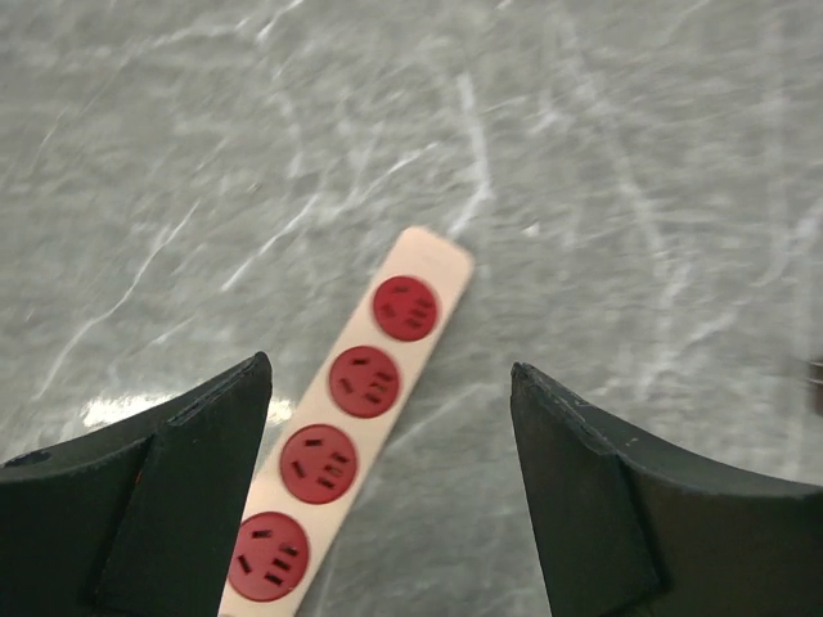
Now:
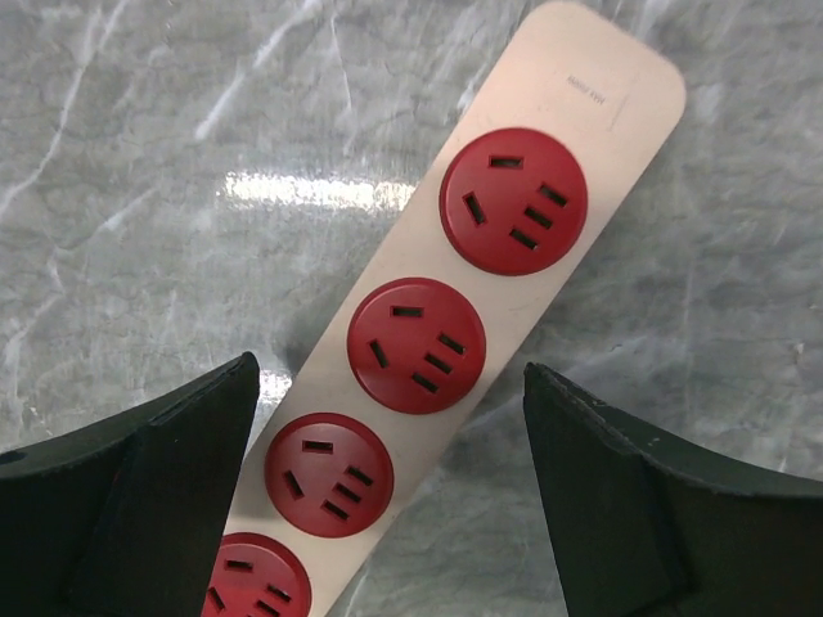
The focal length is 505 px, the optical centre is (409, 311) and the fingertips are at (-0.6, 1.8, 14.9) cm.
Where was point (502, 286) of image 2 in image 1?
[406, 346]
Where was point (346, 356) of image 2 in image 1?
[328, 388]
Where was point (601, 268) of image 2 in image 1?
[451, 349]
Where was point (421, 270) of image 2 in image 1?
[364, 342]
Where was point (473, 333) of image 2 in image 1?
[394, 370]
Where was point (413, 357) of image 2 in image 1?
[364, 385]
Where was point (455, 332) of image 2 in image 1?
[385, 370]
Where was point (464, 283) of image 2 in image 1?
[387, 346]
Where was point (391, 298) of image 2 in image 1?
[350, 356]
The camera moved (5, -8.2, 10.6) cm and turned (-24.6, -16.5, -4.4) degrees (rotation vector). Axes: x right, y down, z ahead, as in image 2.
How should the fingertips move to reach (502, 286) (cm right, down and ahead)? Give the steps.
Same point in image 1: (406, 346)
Lens distortion: small
Without the rotation = (406, 346) rotated by (24.6, 16.5, 4.4) degrees = (569, 122)
Parallax in y = 122 - 286 = -164 px
Pixels from centre = 122 - 311 = -189 px
Depth = (focal length * move down - pixels from centre * move ahead) / parallax = (505 * (-8.2) - (-189) * 10.6) / (-164) = (-4141 - (-2003.4)) / (-164) = -2137.6 / (-164) = 13.0 cm
Right of the camera = (x - centre x) * depth / focal length = (502 - 409) * 13.0 / 505 = 2.4 cm
Down from the camera = (y - centre y) * depth / focal length = (286 - 311) * 13.0 / 505 = -0.6 cm
From the fingertips = (right, down, depth) - fingertips = (2.4, -0.6, 13.0) - (-0.6, 1.8, 14.9) = (3.0, -2.4, -1.9) cm
Between the fingers? no
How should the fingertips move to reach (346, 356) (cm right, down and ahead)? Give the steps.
Same point in image 1: (328, 388)
Lens distortion: small
Without the rotation = (328, 388) rotated by (24.6, 16.5, 4.4) degrees = (479, 165)
Parallax in y = 165 - 356 = -191 px
Pixels from centre = 165 - 311 = -146 px
Depth = (focal length * move down - pixels from centre * move ahead) / parallax = (505 * (-8.2) - (-146) * 10.6) / (-191) = (-4141 - (-1547.6)) / (-191) = -2593.4 / (-191) = 13.6 cm
Right of the camera = (x - centre x) * depth / focal length = (346 - 409) * 13.6 / 505 = -1.7 cm
Down from the camera = (y - centre y) * depth / focal length = (356 - 311) * 13.6 / 505 = 1.2 cm
From the fingertips = (right, down, depth) - fingertips = (-1.7, 1.2, 13.6) - (-0.6, 1.8, 14.9) = (-1.1, -0.6, -1.3) cm
Between the fingers? maybe
